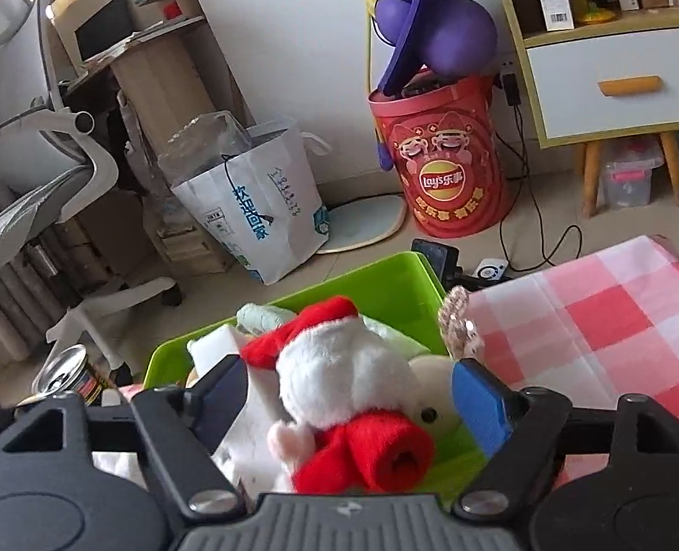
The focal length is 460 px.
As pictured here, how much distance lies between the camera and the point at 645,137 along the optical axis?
764 millimetres

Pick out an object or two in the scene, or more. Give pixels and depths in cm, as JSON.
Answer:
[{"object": "fluffy Santa plush", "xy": [345, 386], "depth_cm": 20.7}]

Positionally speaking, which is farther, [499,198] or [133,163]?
[133,163]

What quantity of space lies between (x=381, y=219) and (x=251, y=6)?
67.1cm

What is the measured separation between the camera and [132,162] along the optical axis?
112.0cm

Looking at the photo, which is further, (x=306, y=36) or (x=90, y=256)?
(x=90, y=256)

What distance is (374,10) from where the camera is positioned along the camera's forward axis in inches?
32.63

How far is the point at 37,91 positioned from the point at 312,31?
73.0 cm

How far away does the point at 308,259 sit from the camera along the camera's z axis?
3.890 ft

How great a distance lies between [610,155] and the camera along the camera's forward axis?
795 mm

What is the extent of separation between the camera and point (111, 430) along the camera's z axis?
0.262 ft

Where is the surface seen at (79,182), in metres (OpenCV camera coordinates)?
(-0.629, -0.218, 0.977)

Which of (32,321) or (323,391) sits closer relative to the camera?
(323,391)

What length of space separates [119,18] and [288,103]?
28.89 inches

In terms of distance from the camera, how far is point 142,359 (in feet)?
3.617

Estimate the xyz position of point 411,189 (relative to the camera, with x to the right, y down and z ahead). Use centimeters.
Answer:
(16.0, -19.0, 100.8)

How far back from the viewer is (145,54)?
3.470 feet

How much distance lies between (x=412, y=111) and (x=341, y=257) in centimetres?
41.6
